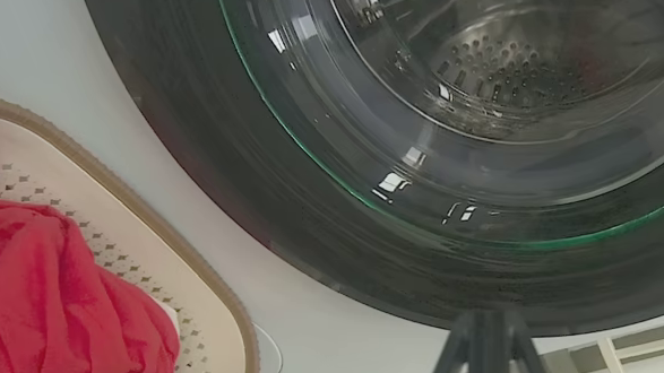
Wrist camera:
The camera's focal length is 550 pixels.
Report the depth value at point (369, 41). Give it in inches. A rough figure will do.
I'd say 17 inches.

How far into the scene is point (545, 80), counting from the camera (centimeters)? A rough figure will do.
40 centimeters or so.

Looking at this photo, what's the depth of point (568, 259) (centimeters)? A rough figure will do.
It's 40 centimeters away.

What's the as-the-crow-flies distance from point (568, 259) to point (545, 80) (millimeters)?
Roughly 138 millimeters.

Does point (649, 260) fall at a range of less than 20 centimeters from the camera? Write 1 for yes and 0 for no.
0

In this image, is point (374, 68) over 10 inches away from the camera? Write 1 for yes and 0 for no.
1

